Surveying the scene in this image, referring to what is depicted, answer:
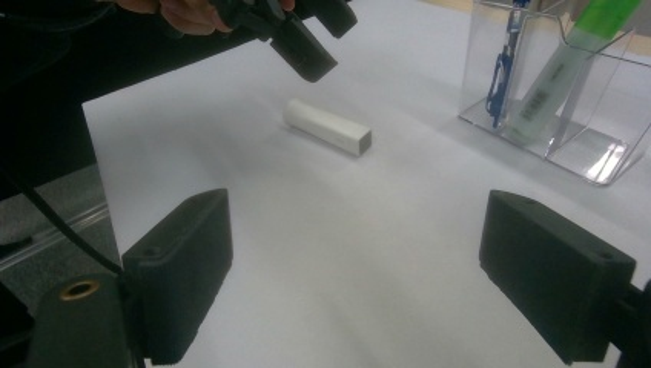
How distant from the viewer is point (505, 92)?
251 millimetres

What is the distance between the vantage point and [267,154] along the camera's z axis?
306 millimetres

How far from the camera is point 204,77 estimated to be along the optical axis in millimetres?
437

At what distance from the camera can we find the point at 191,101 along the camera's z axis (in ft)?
1.296

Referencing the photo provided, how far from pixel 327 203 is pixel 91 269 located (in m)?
1.185

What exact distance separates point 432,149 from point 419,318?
145mm

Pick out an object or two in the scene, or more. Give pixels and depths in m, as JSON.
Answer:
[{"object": "white stick", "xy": [326, 128], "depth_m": 0.291}]

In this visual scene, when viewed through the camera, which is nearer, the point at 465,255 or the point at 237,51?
the point at 465,255

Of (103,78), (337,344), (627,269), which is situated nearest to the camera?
(627,269)

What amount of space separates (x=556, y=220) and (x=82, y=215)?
155.8 centimetres

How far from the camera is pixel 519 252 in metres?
0.084

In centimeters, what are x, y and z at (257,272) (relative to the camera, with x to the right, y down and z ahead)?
(-4.5, 5.8, 22.0)

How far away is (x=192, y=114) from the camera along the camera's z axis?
37.6 cm

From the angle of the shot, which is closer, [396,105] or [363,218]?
[363,218]

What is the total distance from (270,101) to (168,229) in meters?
0.315

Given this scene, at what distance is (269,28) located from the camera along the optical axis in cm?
19.7

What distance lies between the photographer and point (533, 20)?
209 millimetres

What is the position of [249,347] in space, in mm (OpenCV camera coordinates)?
(-42, 91, 186)
